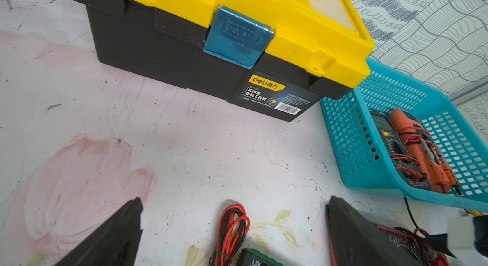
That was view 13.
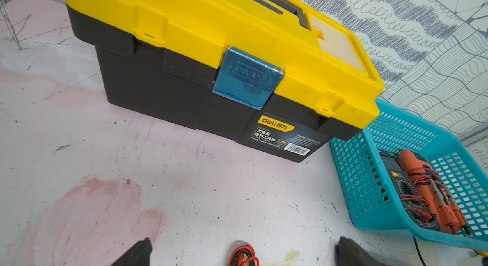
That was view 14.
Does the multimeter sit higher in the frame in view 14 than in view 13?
no
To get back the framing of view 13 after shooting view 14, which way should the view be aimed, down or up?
down
